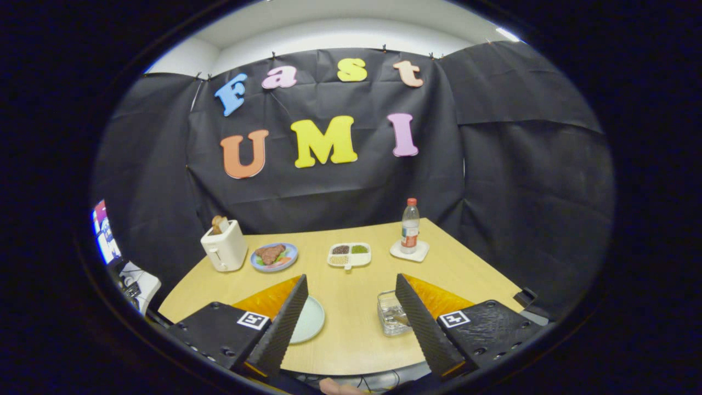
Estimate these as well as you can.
Prompt: Estimate the camera's range to the white toaster at pixel x=224, y=248.
Response: 18.6 inches

Prompt: How far away from the viewer does the white divided tray at pixel x=349, y=255 sit?
Response: 24.7 inches

Prompt: Of the pale round plate at pixel x=310, y=318 and the spot at pixel x=462, y=181, which sits deeper in the scene?
Response: The spot at pixel x=462, y=181

Prompt: dist the spot at pixel x=462, y=181 to the spot at pixel x=304, y=328?
Response: 46.5 inches

Prompt: Tell me which of the blue plate at pixel x=273, y=257 and the spot at pixel x=395, y=175 is more distant from the lens.
Response: The spot at pixel x=395, y=175

Prompt: How far is the white coaster at pixel x=418, y=255 from me, looking through this camera?
Response: 22.8 inches

